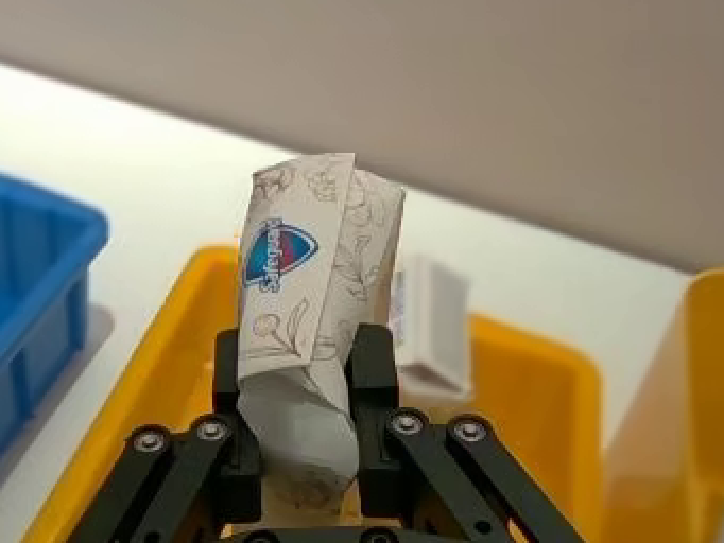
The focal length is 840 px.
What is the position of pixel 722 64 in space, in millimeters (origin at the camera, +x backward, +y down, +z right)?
(-459, -109, 188)

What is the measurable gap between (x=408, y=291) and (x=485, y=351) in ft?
0.204

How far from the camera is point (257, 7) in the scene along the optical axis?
496mm

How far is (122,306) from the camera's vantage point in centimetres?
42.2

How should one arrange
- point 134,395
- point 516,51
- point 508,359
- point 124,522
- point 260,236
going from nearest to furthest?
1. point 124,522
2. point 260,236
3. point 134,395
4. point 508,359
5. point 516,51

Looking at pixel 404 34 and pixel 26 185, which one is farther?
pixel 404 34

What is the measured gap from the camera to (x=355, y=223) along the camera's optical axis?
16.7 centimetres

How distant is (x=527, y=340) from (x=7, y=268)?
0.242 meters

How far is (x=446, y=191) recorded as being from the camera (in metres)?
0.549

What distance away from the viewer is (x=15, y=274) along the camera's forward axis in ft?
1.266

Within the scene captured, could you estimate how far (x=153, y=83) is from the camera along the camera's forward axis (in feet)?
1.796

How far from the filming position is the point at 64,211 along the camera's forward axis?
0.359 m

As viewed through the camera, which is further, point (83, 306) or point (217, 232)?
point (217, 232)

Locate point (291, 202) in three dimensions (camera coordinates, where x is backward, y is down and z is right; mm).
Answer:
(-168, -14, -14)

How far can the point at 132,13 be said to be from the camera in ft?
1.698

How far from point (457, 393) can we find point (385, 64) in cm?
27.4

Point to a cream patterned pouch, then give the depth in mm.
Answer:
(306, 295), 159 mm

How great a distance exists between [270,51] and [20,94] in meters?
0.174
